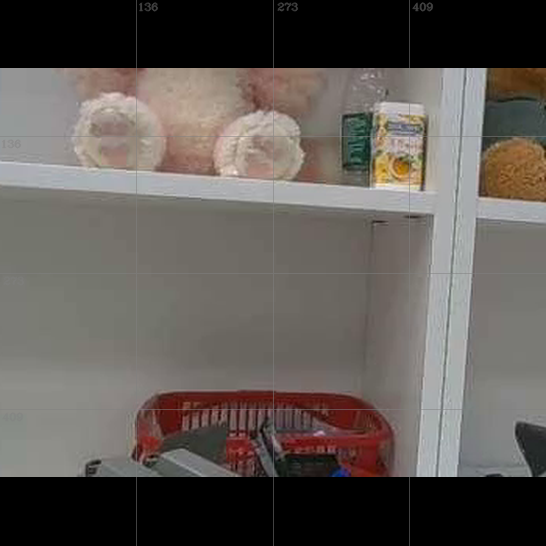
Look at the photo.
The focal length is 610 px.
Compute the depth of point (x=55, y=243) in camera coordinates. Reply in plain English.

Approximately 28.4 in.

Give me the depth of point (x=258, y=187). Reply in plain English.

Approximately 19.6 in.

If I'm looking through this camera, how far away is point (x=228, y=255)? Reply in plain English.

The depth is 28.9 in.

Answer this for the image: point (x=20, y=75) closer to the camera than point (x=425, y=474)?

No.

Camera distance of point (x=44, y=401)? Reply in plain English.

It's 28.8 in away.

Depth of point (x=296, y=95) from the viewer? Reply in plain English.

Roughly 24.1 in from the viewpoint.

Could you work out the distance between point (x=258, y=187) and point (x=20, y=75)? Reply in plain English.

14.6 in

